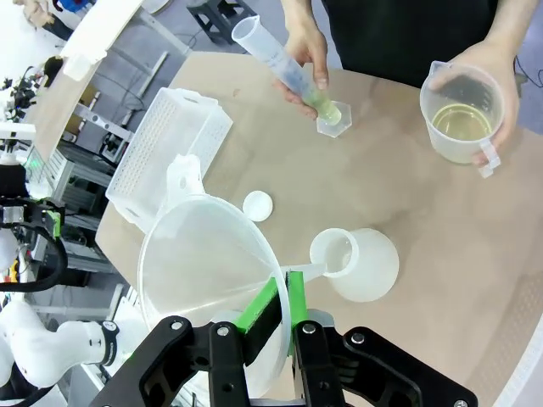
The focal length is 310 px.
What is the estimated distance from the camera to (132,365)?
0.302ft

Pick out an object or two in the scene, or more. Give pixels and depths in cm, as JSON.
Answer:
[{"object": "pale yellow-green solution", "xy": [460, 121], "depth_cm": 35.2}, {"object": "funnel", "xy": [208, 271], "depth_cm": 20.8}, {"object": "tilted graduated cylinder", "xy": [284, 64], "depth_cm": 34.0}]

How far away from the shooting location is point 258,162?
0.56 m

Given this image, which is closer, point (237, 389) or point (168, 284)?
point (237, 389)

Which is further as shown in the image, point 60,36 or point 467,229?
point 60,36

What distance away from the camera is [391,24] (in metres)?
0.38

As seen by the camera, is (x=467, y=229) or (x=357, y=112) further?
(x=357, y=112)

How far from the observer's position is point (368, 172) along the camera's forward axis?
0.46 m

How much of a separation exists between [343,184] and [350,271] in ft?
0.71

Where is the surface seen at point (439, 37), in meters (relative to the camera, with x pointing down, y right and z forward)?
(-0.250, 0.242, 0.355)

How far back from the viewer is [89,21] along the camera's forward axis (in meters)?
1.58

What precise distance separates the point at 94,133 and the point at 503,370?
3.48m

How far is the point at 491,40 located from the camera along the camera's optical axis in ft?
0.84

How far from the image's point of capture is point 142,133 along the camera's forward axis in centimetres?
66.3

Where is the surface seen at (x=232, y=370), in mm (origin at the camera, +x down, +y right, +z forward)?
(53, -14, 91)

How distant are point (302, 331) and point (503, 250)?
0.38 metres

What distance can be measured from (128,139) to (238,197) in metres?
1.44

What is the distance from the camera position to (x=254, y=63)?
635mm
